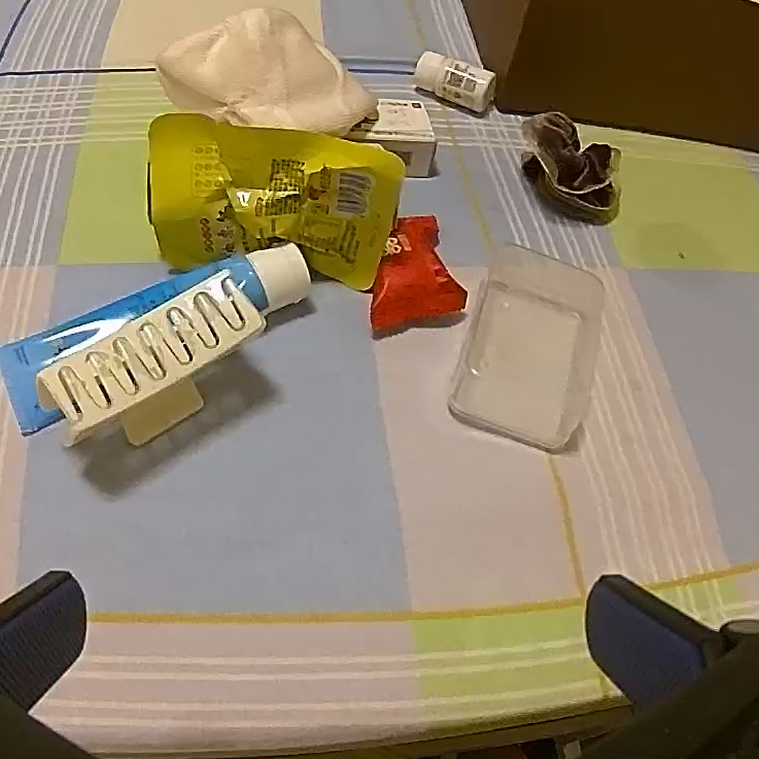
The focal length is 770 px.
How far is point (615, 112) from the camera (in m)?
0.458
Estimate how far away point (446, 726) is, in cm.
26.0
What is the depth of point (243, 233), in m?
0.337
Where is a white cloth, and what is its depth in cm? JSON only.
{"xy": [267, 67], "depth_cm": 34.6}
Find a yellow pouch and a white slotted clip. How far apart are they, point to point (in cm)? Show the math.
Yellow pouch: pixel (270, 196), depth ≈ 31.9 cm
White slotted clip: pixel (149, 366), depth ≈ 27.2 cm
Offset across the image ≈ 8.4 cm
Depth offset = 31.9 - 27.2 = 4.7 cm
Straight-line distance = sqrt(offset across the image^2 + depth offset^2) = sqrt(8.4^2 + 4.7^2) = 9.6 cm
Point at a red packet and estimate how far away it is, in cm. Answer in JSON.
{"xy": [414, 273], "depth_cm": 34.3}
